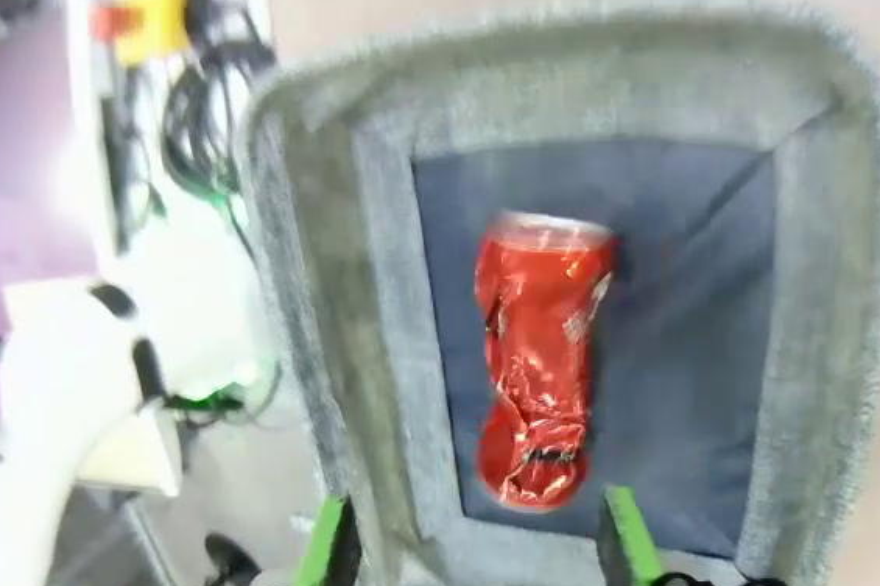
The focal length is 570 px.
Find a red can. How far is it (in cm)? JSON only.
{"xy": [542, 359], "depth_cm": 22.9}
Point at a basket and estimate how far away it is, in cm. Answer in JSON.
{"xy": [324, 310], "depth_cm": 24.6}
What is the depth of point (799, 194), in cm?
18.5
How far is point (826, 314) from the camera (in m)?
0.196
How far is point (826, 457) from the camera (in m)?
0.190
